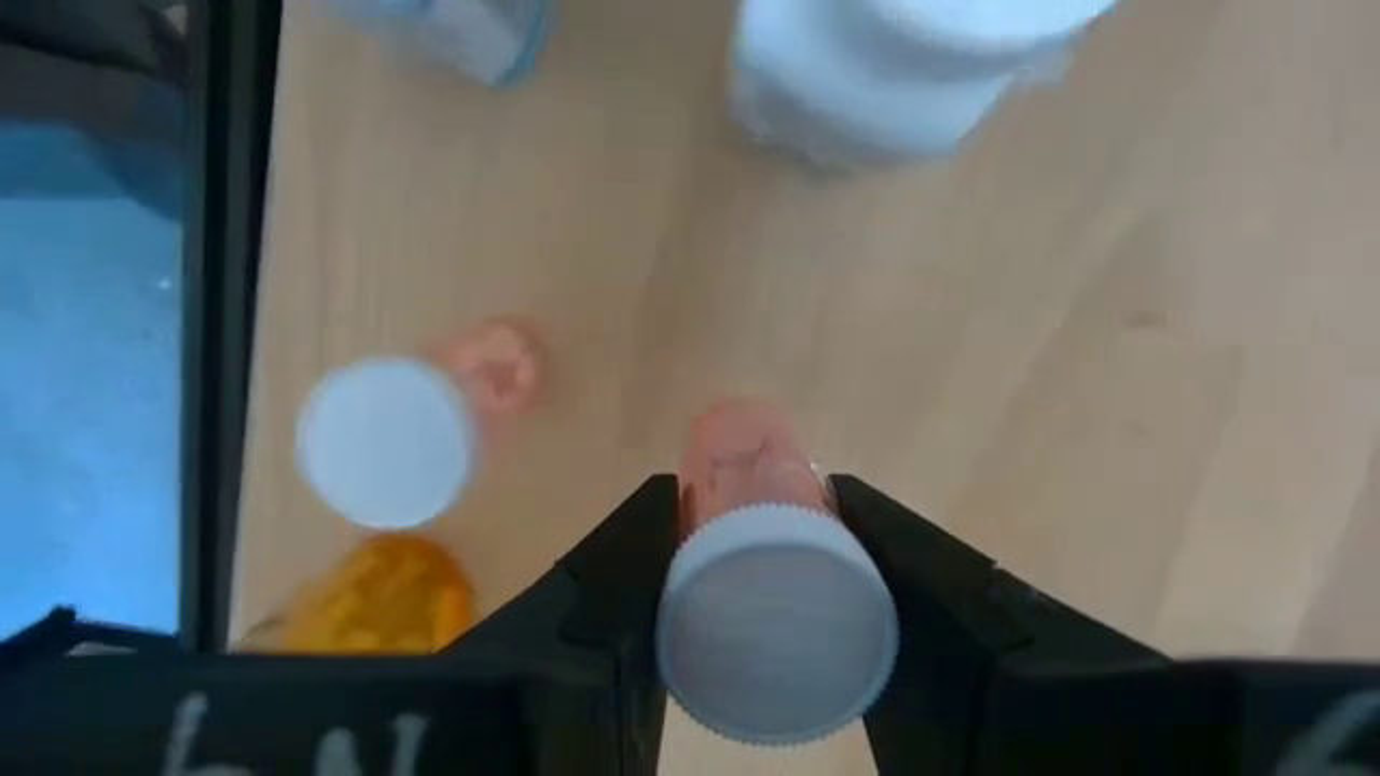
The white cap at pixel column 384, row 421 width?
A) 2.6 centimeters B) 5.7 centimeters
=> A
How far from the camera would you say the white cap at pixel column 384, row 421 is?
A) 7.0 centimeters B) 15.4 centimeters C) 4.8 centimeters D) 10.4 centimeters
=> D
